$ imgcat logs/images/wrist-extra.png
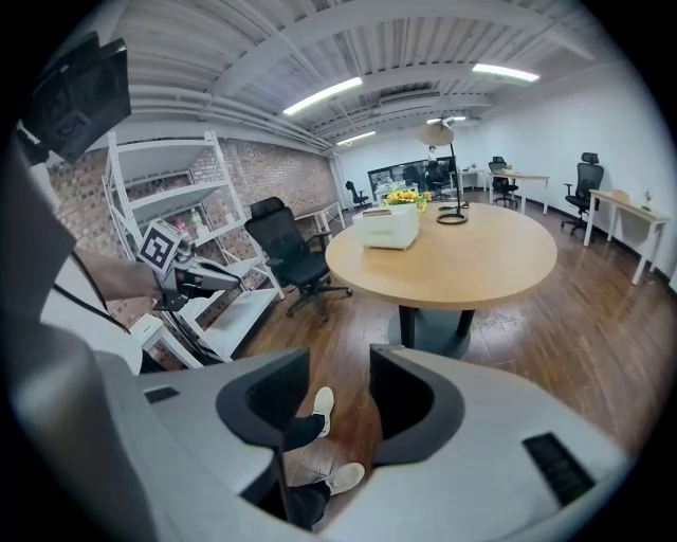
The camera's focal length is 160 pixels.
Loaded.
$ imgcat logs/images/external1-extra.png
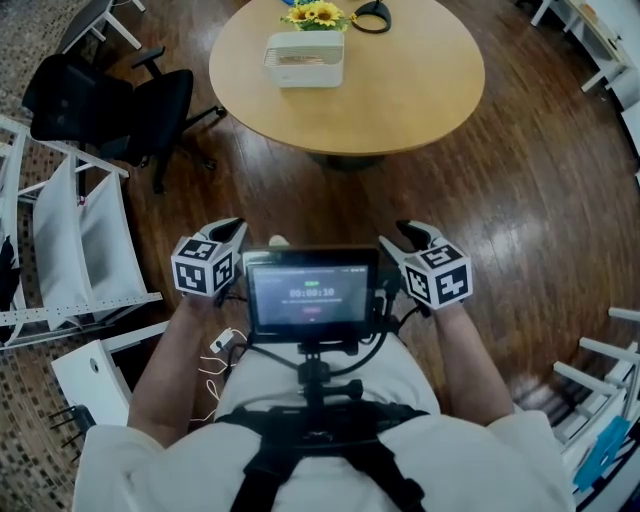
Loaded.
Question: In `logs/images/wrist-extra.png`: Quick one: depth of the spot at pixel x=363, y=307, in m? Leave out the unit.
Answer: 1.31

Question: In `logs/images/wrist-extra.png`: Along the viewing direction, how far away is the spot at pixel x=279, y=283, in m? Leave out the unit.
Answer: 1.27

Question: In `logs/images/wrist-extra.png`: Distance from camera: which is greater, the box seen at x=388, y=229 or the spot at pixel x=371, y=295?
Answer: box seen at x=388, y=229

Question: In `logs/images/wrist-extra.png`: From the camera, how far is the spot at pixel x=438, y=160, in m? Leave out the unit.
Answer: 3.40

